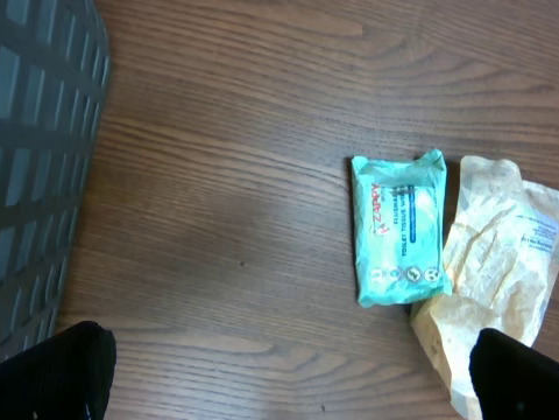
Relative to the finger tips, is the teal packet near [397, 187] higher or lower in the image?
higher
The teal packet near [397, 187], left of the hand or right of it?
right
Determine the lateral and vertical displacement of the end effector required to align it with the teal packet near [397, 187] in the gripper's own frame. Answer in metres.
right: 0.088; down: 0.046
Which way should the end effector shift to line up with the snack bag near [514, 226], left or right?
right
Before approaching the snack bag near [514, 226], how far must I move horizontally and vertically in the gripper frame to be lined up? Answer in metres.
right: 0.179; down: 0.070
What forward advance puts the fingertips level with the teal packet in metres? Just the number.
0.215
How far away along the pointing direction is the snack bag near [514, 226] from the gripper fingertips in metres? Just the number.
0.193
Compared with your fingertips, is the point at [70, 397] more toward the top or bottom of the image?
bottom
